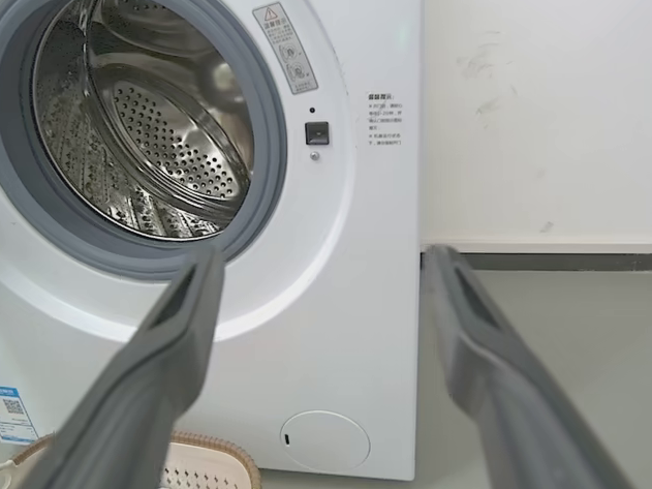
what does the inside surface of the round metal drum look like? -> it's shiny metal dotted with lots of small round holes.
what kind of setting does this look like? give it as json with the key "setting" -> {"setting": "laundry area"}
Would you say the white wall at (587, 52) lies more than 19 inches from where the camera is? Return JSON. -> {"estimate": true}
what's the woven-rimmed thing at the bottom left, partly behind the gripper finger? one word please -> basket
